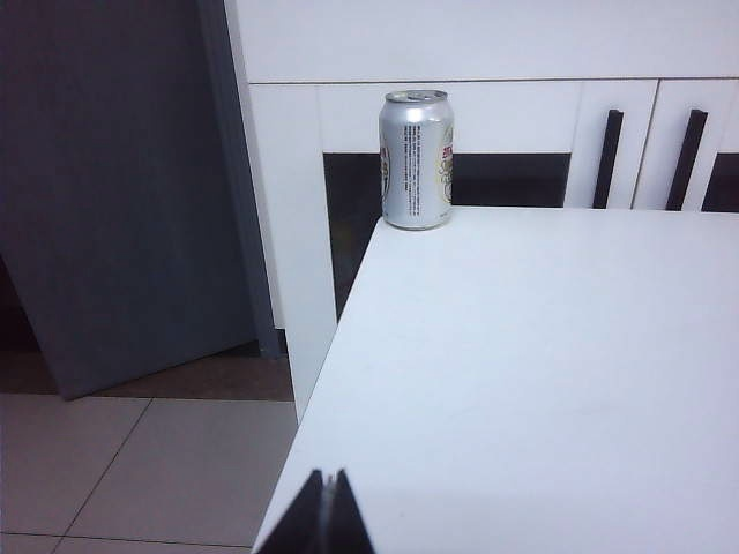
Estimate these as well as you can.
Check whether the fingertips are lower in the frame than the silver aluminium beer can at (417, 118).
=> Yes
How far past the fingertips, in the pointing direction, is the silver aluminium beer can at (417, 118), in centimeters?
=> 37.7 centimeters
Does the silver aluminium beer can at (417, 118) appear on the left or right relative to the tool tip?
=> Right
